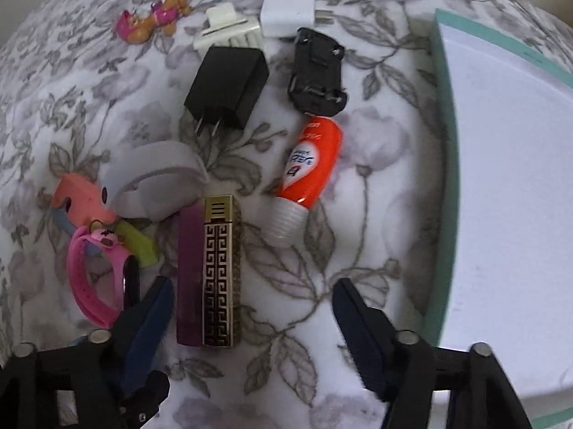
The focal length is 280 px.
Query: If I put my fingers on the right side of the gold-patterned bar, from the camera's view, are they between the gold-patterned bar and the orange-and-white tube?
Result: yes
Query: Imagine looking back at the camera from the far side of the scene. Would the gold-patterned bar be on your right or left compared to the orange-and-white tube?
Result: right
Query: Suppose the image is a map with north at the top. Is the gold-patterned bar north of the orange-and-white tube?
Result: no
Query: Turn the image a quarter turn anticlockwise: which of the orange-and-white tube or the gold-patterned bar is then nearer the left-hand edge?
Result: the orange-and-white tube
